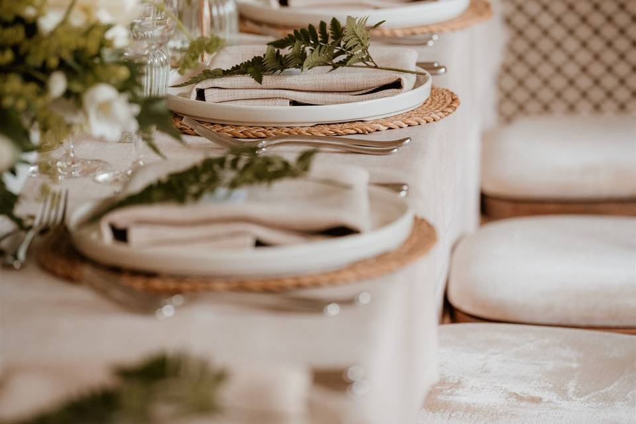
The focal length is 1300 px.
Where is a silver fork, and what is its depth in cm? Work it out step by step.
Position in the image: (300, 140)
Opposite edges: (183, 120), (407, 142)
Span in pixels = sqrt((407 - 183)^2 + (142 - 120)^2) = 225 px
True span ≈ 22.4 cm
Depth = focal length * true span / span in pixels = 1300 * 22.4 / 225 = 129.4 cm
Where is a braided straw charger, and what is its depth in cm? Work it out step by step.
Position in the image: (173, 284)
Opposite edges: (48, 271), (435, 241)
Span in pixels = sqrt((435 - 48)^2 + (271 - 241)^2) = 388 px
True span ≈ 30.0 cm
Depth = focal length * true span / span in pixels = 1300 * 30.0 / 388 = 100.5 cm
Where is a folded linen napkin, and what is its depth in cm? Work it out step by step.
Position in the image: (247, 212)
Opposite edges: (100, 224), (366, 203)
Span in pixels = sqrt((366 - 100)^2 + (224 - 203)^2) = 267 px
True span ≈ 21.0 cm
Depth = focal length * true span / span in pixels = 1300 * 21.0 / 267 = 102.2 cm
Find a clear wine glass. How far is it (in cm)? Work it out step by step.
Position in the image: (150, 81)
Opposite edges: (122, 183), (158, 16)
Span in pixels = sqrt((158 - 122)^2 + (183 - 16)^2) = 171 px
True span ≈ 18.2 cm
Depth = focal length * true span / span in pixels = 1300 * 18.2 / 171 = 138.4 cm
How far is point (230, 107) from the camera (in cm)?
136.9
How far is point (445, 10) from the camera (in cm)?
188.3
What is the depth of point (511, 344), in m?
1.529
